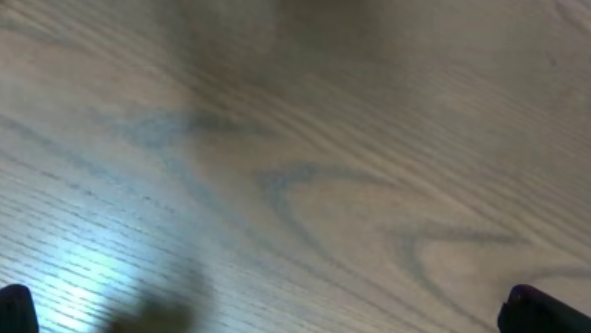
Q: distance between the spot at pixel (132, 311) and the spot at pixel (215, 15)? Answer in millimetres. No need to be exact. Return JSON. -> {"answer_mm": 211}
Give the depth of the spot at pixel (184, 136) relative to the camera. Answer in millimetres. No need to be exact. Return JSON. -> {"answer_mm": 327}
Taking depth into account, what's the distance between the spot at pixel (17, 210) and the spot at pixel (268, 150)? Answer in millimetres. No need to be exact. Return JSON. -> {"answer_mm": 171}
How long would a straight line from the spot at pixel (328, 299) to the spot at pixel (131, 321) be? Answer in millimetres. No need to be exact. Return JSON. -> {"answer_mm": 138}
